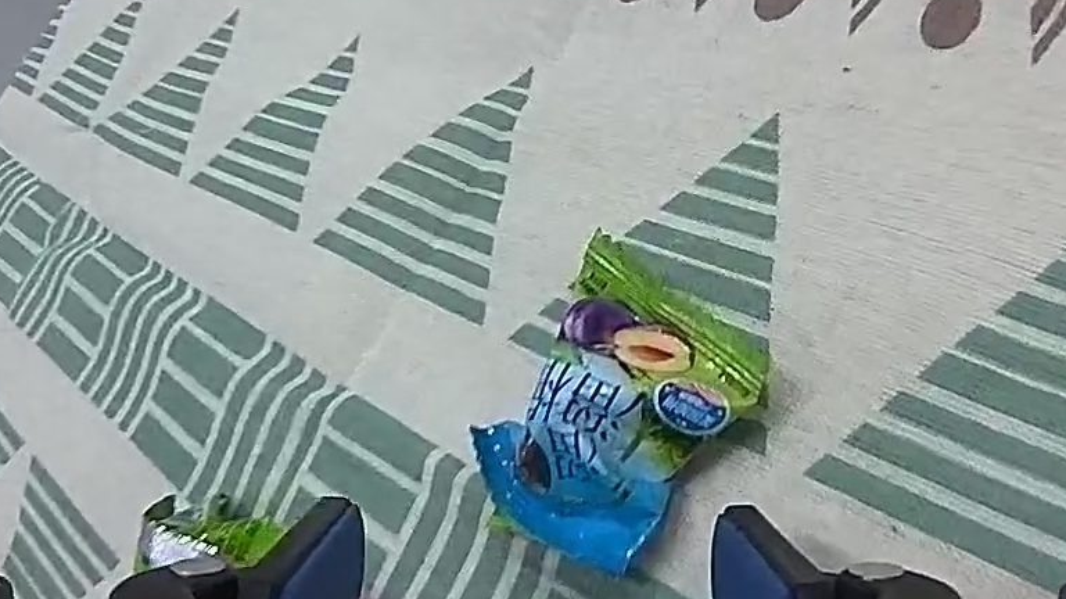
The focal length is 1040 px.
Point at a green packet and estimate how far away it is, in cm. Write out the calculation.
Location: (645, 376)
Edges: (523, 530), (695, 298)
Span in the image = sqrt((695 - 523)^2 + (530 - 298)^2) = 289 px
Real span: about 5.6 cm
Distance = focal length * real span / span in the image = 1040 * 5.6 / 289 = 20.2 cm
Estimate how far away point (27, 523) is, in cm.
32.3
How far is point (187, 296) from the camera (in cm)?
32.9
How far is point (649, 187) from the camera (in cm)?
24.5
